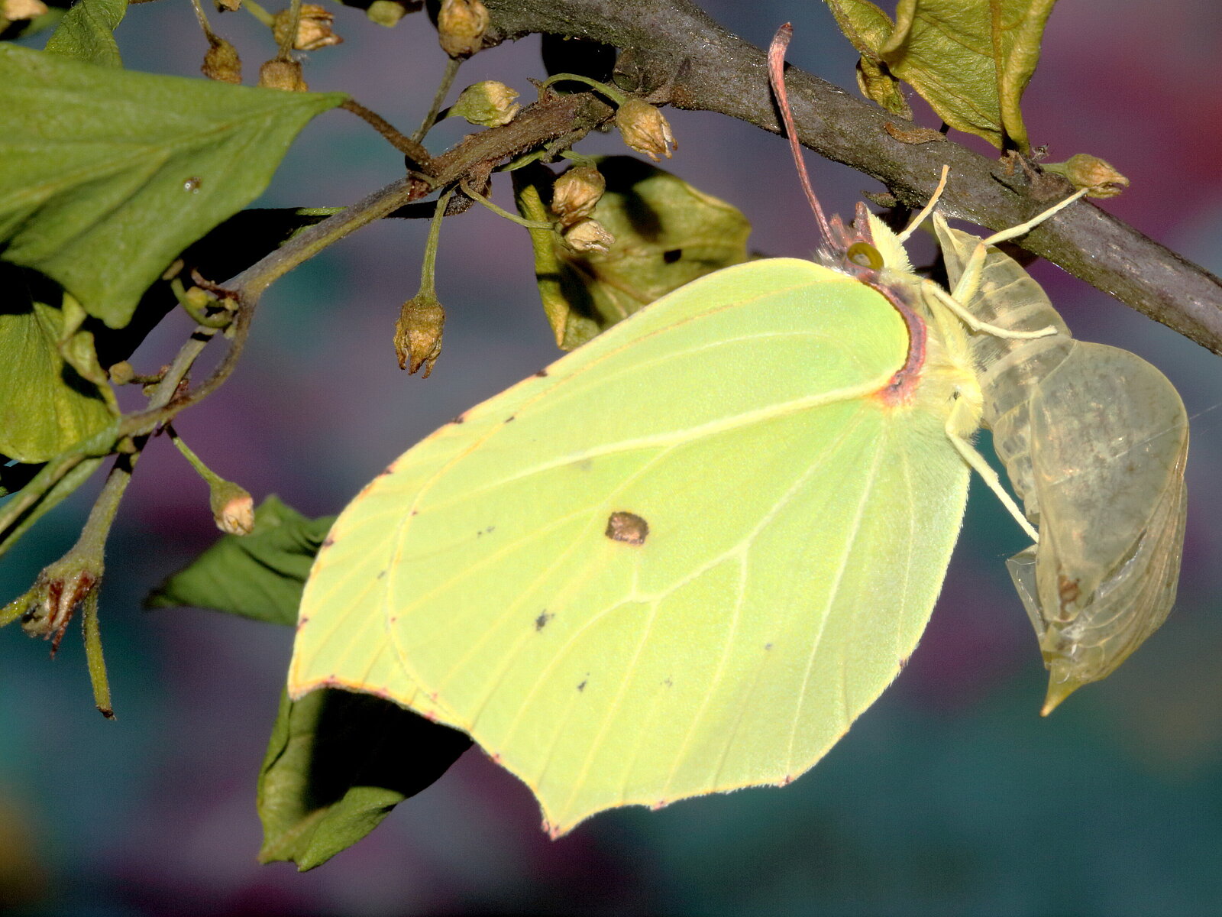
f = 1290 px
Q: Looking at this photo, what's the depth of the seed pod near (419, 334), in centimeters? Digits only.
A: 5.3
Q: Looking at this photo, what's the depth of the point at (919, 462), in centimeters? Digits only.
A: 5.9
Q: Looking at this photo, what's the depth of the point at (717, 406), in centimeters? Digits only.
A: 5.6
